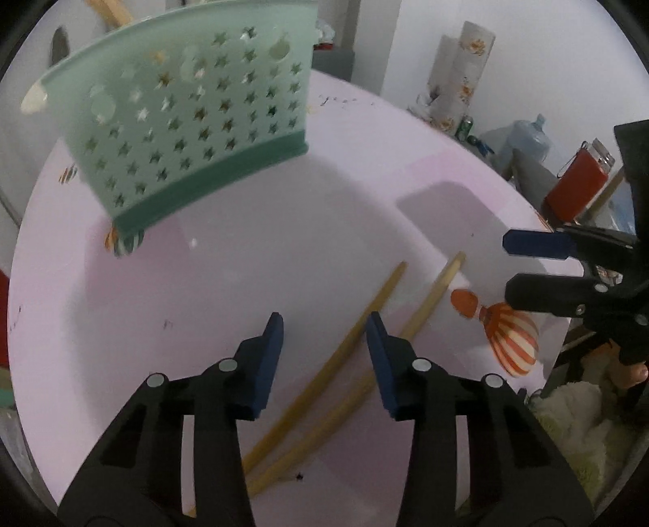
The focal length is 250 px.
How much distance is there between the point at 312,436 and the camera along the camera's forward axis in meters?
0.092

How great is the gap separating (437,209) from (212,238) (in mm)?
167

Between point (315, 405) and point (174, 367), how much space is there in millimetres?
74

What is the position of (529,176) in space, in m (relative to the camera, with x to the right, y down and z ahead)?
(0.479, -0.191, 0.416)

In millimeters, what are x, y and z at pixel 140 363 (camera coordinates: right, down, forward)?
(-102, 58, 98)

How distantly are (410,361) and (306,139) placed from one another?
0.699 feet

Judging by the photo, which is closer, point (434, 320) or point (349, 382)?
point (349, 382)

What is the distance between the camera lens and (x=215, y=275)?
13.3 cm

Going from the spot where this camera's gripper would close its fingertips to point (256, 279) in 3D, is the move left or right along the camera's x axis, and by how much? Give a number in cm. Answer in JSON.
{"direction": "left", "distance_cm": 3.9}

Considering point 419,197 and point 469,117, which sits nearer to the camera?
point 419,197

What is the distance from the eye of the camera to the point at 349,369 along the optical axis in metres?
0.112

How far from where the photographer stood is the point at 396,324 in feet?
0.419

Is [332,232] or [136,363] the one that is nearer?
[136,363]

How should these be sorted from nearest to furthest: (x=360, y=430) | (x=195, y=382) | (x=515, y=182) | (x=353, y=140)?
(x=195, y=382) < (x=360, y=430) < (x=353, y=140) < (x=515, y=182)

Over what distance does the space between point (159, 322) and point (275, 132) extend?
0.536ft

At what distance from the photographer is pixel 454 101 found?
1157mm

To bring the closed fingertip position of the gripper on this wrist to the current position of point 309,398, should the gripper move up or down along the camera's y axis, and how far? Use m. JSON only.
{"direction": "down", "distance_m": 0.031}

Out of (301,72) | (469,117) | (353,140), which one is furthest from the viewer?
(469,117)

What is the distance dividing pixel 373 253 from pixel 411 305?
0.130 feet

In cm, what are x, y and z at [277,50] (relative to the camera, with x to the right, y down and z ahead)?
(-3.4, -14.1, 12.3)

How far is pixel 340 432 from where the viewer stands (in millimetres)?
94

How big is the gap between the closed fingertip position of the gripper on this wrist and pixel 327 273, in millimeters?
28

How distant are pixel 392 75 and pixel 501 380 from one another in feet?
4.902

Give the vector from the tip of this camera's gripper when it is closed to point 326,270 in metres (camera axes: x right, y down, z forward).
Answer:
(0.000, -0.027, 0.012)

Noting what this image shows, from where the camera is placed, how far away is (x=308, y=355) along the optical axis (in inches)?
4.52

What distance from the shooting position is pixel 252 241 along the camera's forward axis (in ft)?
0.490

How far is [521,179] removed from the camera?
414 millimetres
